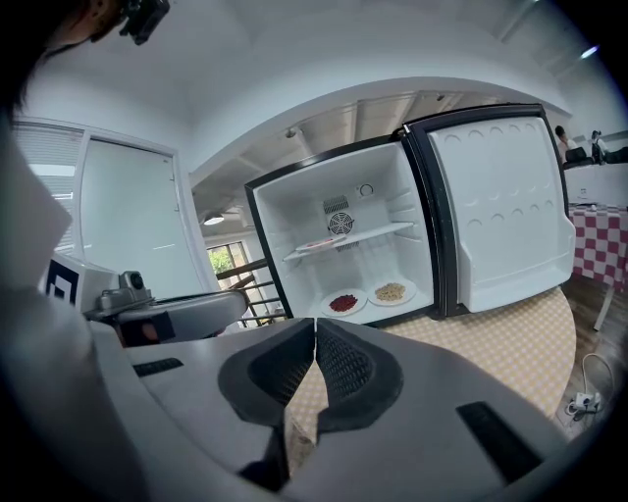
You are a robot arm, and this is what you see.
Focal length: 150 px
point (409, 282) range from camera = 0.427 m
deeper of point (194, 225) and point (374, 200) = Point (194, 225)
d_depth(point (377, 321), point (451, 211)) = 0.127 m
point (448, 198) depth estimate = 0.225 m
